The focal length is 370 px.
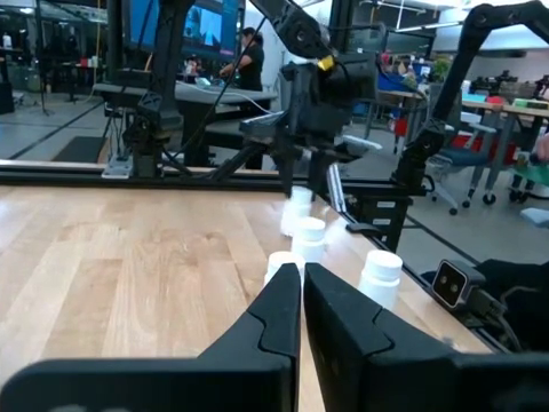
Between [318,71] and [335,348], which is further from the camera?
[318,71]

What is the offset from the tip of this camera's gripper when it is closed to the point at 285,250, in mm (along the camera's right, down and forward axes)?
(8, 44, 428)

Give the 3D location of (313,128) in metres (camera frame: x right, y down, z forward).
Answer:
(0.056, -0.110, 0.533)

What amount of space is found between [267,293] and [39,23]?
5250 millimetres

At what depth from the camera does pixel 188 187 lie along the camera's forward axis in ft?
2.432

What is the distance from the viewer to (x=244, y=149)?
30.01 inches

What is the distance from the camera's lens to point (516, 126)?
3386 mm

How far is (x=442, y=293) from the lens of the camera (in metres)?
0.438

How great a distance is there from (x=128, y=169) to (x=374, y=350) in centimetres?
76.5

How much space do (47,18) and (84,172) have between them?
14.981 ft

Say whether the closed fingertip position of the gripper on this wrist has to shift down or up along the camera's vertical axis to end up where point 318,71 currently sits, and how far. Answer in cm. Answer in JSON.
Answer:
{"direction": "up", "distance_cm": 21.8}

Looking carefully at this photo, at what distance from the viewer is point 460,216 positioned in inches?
126.40

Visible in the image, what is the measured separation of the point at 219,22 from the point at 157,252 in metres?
1.249

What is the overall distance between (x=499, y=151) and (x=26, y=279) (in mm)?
3843

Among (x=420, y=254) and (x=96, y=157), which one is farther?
(x=96, y=157)

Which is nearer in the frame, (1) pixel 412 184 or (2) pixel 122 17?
(1) pixel 412 184

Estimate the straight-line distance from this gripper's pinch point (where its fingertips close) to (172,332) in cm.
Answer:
27.5

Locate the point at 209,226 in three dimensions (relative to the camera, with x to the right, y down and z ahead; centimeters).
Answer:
(-10.3, 3.2, 58.7)

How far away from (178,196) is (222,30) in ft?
3.424

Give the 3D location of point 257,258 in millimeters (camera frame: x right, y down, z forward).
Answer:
(-23, 71, 505)

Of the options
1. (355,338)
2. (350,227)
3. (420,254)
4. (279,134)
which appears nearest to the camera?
(355,338)

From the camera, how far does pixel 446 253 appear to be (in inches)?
99.45

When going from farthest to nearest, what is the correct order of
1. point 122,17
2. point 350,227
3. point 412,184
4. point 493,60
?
point 493,60
point 122,17
point 412,184
point 350,227

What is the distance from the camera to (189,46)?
138.3cm

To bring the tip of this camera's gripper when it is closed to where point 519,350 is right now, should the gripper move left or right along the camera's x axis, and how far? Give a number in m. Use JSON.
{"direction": "right", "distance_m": 0.236}

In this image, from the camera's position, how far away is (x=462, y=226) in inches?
119.43

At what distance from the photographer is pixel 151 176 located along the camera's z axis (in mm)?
729
